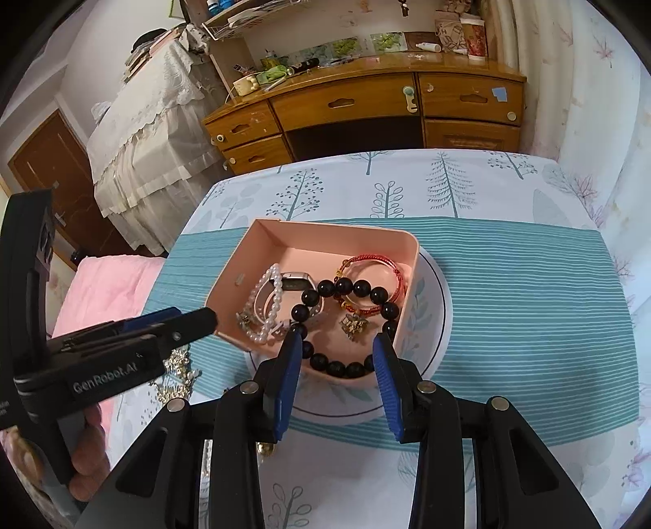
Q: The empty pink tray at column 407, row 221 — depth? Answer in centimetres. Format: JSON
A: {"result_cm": null}
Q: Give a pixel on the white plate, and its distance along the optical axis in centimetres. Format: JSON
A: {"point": [441, 309], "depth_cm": 20.2}
